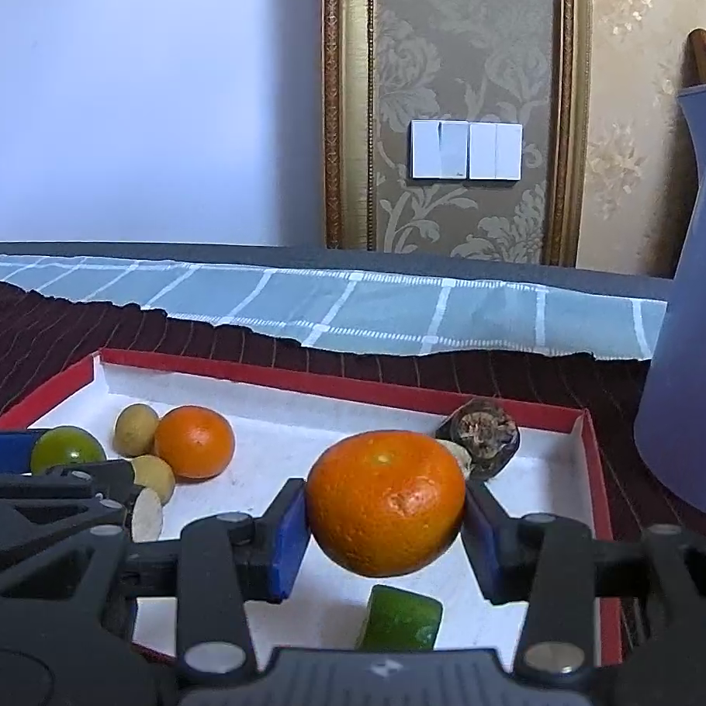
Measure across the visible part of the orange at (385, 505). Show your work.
Actual span ≈ 3.5 cm
Edge pixels: (385, 430), (385, 576)
Span in pixels = 576 - 430 = 146 px
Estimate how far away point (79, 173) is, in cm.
89.3
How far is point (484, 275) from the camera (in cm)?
57.7
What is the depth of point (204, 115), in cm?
87.4
